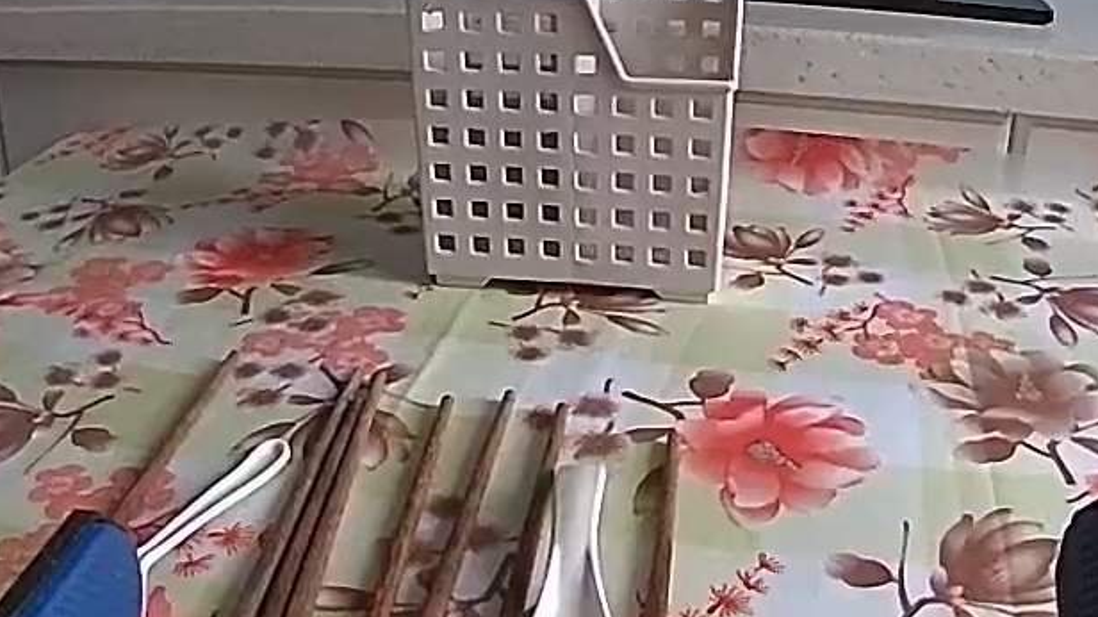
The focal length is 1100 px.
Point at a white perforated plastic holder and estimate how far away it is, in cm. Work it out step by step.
Pixel: (576, 139)
Opposite edges: (413, 119), (734, 129)
Apparent span = √((734 - 413)² + (129 - 119)²) = 321 px
Actual span ≈ 14.5 cm
Distance from the camera = focal length × actual span / apparent span = 1100 × 14.5 / 321 = 49.7 cm
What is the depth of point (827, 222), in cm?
60.7
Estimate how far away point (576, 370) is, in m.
0.461
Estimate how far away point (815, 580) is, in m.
0.338
